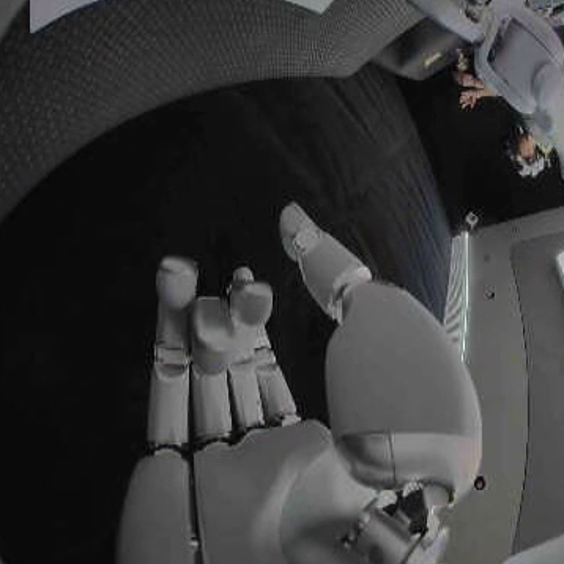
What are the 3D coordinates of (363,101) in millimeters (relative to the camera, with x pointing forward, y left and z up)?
(1366, -604, 1143)

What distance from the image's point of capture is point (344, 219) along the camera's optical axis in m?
1.075

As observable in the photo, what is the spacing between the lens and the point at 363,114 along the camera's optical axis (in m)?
1.339

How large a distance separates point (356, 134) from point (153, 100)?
1.364 m

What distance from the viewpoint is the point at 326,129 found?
3.464 ft

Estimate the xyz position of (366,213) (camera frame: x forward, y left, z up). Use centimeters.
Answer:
(121.9, -51.3, 34.5)

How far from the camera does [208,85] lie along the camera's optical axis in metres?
0.280

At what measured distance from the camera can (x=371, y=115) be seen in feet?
4.652

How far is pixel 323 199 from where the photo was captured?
39.00 inches

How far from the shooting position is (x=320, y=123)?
103.2 centimetres

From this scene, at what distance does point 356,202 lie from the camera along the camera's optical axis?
116.5cm

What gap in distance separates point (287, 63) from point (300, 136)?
0.609m

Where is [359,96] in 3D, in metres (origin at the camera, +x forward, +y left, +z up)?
(1.349, -0.574, 1.163)

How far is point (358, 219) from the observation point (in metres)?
1.159
